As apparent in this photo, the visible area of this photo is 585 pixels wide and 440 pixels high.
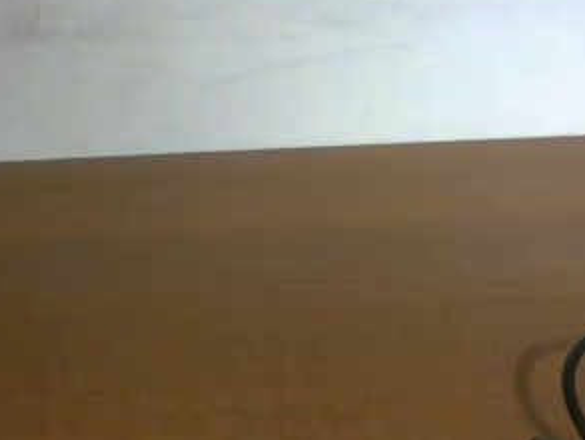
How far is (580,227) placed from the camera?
1.646 ft

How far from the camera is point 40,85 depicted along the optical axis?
56.6 centimetres

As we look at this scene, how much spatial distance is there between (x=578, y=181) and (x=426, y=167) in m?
0.12

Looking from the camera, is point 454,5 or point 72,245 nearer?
point 72,245

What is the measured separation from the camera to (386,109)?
2.031 ft

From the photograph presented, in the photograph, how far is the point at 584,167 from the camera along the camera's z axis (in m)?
0.59

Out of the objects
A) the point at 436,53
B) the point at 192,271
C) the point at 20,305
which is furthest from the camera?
the point at 436,53

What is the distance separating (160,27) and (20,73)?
0.13 metres

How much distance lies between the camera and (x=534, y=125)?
645 millimetres

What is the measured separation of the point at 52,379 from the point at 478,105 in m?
0.46

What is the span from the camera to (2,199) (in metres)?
0.53

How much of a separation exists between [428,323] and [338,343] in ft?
0.19

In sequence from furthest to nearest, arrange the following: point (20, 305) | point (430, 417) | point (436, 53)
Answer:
point (436, 53) > point (20, 305) > point (430, 417)

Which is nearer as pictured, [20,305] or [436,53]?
[20,305]

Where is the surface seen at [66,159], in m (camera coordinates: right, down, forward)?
(-0.216, -0.058, 0.603)

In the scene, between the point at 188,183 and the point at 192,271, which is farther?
the point at 188,183

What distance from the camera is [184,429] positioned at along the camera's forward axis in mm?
318

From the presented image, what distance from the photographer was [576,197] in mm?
543

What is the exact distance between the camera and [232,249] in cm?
46.9

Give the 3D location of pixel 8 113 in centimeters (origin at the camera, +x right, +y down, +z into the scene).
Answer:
(-26.2, -9.9, 57.5)

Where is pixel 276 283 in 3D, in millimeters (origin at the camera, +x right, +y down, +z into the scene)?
(-12, 42, 432)

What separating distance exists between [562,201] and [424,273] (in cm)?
16.5

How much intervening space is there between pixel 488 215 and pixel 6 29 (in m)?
0.43
